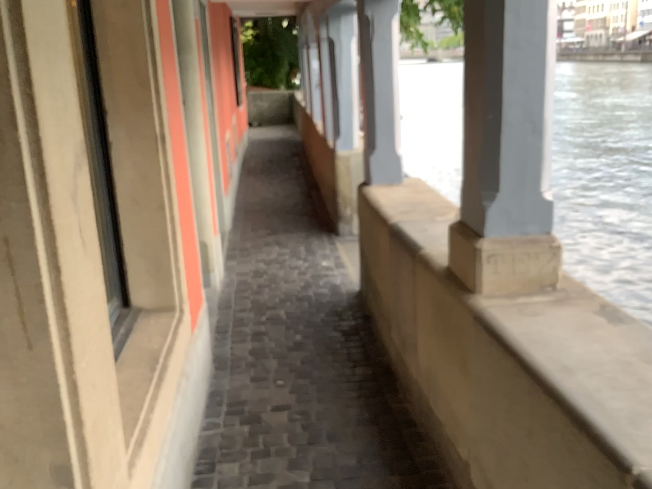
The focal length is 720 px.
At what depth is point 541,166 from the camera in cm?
235

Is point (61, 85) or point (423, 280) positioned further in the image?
point (423, 280)

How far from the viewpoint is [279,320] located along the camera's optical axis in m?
4.41

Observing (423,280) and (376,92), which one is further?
(376,92)

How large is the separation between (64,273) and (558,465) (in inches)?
45.6

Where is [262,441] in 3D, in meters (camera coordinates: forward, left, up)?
(2.92, 0.26, -0.81)

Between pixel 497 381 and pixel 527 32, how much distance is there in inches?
41.8

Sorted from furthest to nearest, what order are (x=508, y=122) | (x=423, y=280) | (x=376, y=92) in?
(x=376, y=92)
(x=423, y=280)
(x=508, y=122)

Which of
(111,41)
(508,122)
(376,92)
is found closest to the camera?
(508,122)

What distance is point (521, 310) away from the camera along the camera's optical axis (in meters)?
2.21

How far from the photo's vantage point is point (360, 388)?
3418 millimetres

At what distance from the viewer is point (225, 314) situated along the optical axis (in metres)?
4.56

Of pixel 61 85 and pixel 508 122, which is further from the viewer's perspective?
pixel 508 122

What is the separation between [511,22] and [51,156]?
1480mm

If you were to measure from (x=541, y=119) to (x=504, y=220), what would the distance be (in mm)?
338

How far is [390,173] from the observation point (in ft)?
14.8

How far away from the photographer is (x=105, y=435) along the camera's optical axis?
151cm

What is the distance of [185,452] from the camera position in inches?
101

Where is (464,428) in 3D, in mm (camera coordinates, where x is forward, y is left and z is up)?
(2385, -461, -613)

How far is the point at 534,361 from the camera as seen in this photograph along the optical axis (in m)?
1.85

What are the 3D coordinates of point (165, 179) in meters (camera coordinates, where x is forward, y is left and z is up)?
(2.83, 0.63, 0.25)

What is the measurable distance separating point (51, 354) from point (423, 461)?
5.90ft

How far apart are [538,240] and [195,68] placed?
2.88m
